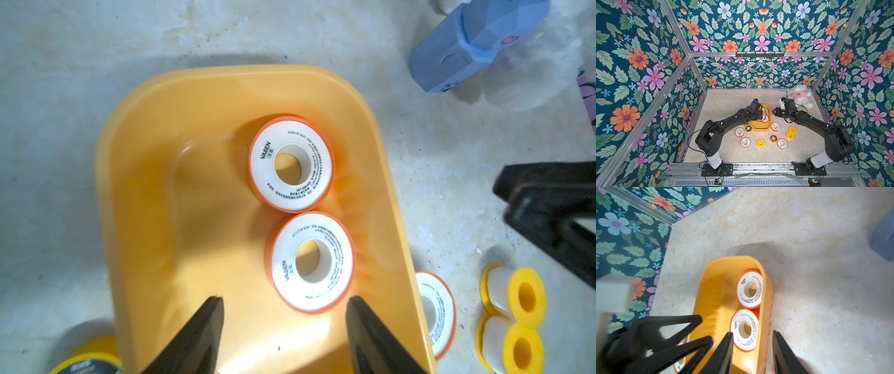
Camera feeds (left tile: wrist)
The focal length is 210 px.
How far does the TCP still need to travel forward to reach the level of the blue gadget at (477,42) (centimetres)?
Around 16.5 centimetres to go.

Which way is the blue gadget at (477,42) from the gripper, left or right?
Right!

